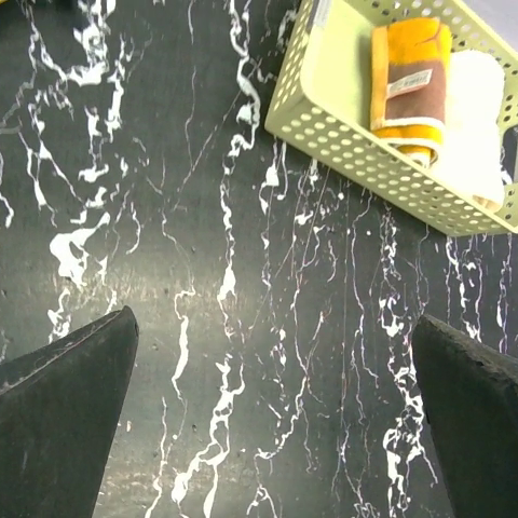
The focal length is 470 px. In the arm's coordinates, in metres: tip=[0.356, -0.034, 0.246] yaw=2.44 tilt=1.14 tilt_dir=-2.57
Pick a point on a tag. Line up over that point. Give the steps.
Tag: pixel (418, 80)
Going straight down, the gripper lands at: (110, 336)
Offset right in the picture ~ 0.259 m
Offset up in the picture ~ 0.253 m
Picture right, in the arm's axes = (cos(yaw), sin(yaw)) = (cos(2.44), sin(2.44)) = (-0.764, 0.645)
Picture up, in the arm's axes = (-sin(yaw), cos(yaw)) = (-0.645, -0.764)
Move = offset right * picture right + offset up * picture up = 0.259 * (-0.764, 0.645) + 0.253 * (-0.645, -0.764) = (-0.361, -0.026) m
Target = tip + move = (0.356, -0.034) + (-0.361, -0.026) = (-0.005, -0.060) m
Distance to move = sqrt((-0.361)**2 + (-0.026)**2) = 0.362 m
Already lined up (within 0.02 m)? 0.362 >= 0.02, so no
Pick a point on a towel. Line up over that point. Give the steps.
Towel: pixel (411, 43)
Going straight down, the gripper lands at: (110, 336)
Offset right in the picture ~ 0.259 m
Offset up in the picture ~ 0.296 m
Picture right, in the arm's axes = (cos(yaw), sin(yaw)) = (cos(2.44), sin(2.44)) = (-0.764, 0.645)
Picture up, in the arm's axes = (-sin(yaw), cos(yaw)) = (-0.645, -0.764)
Move = offset right * picture right + offset up * picture up = 0.259 * (-0.764, 0.645) + 0.296 * (-0.645, -0.764) = (-0.389, -0.059) m
Target = tip + move = (0.356, -0.034) + (-0.389, -0.059) = (-0.033, -0.093) m
Distance to move = sqrt((-0.389)**2 + (-0.059)**2) = 0.393 m
Already lined up (within 0.02 m)? 0.393 >= 0.02, so no
